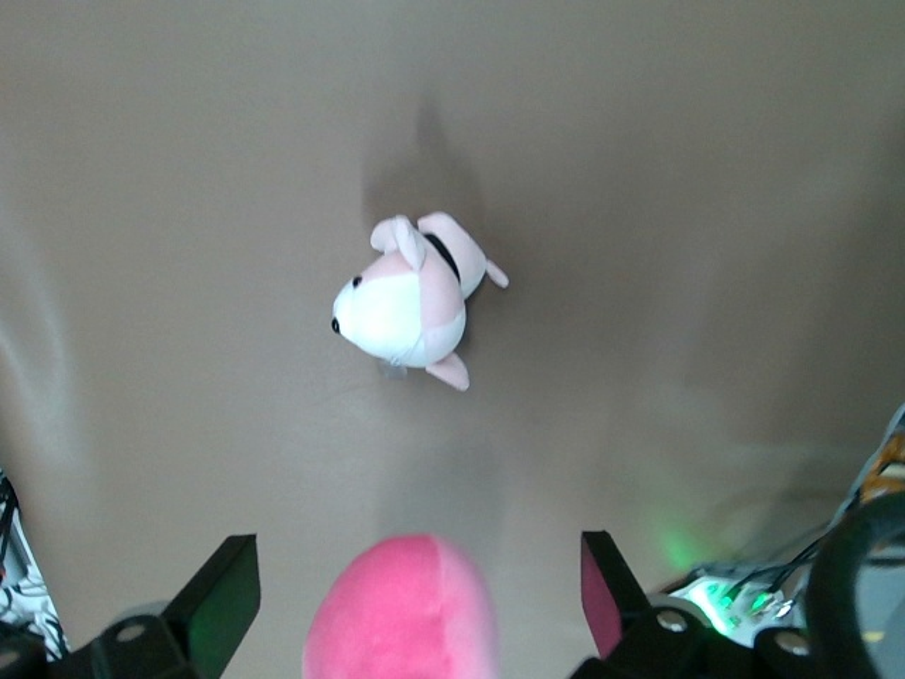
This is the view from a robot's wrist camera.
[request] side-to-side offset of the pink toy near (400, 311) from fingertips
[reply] Left by 3.1 centimeters.
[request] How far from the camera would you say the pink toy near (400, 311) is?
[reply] Approx. 44.0 centimeters.
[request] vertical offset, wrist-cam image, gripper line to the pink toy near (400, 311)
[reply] Up by 5.1 centimeters.
